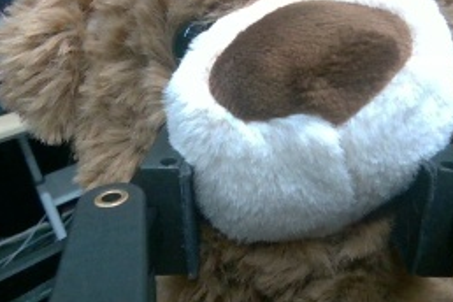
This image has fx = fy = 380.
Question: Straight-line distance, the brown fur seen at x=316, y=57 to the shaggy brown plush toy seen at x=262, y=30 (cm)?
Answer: Looks like 1.4 centimetres.

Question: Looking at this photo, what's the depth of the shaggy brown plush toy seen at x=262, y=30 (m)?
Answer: 0.084 metres, roughly.

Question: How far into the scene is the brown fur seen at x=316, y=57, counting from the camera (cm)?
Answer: Roughly 7.9 centimetres from the viewpoint.

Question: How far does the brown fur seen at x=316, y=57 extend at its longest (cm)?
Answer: 3.9 centimetres, roughly.

